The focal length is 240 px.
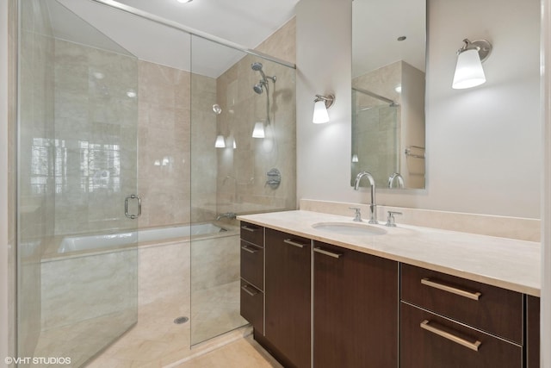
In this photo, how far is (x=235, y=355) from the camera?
5.42ft

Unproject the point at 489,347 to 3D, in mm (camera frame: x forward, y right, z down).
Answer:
(706, 619, 473)

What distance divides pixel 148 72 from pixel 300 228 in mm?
3144

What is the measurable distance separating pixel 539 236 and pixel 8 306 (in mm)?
2355

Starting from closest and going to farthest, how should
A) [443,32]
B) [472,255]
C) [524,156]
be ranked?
[472,255] < [524,156] < [443,32]

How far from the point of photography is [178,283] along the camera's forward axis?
2.51 meters

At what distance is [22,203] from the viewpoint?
1.24 m

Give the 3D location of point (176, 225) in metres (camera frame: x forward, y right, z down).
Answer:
(3.38, -1.37, 0.57)

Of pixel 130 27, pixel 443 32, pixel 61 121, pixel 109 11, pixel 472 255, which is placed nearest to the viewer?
pixel 472 255

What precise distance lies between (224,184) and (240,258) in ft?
1.96

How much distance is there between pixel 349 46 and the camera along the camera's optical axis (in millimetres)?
1865

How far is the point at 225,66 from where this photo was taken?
2.03m

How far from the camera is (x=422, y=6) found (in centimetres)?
140

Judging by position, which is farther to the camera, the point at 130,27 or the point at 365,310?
the point at 130,27

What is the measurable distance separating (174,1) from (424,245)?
2602mm

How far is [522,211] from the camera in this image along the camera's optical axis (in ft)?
3.59

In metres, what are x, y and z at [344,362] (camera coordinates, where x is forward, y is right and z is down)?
(1.09, 0.31, 0.80)

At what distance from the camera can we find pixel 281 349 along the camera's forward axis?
146cm

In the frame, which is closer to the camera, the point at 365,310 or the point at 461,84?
the point at 365,310

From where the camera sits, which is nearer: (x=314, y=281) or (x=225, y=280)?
(x=314, y=281)

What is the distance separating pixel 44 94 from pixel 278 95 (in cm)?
166

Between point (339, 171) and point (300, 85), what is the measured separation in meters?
0.95

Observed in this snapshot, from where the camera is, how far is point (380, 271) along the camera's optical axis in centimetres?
97
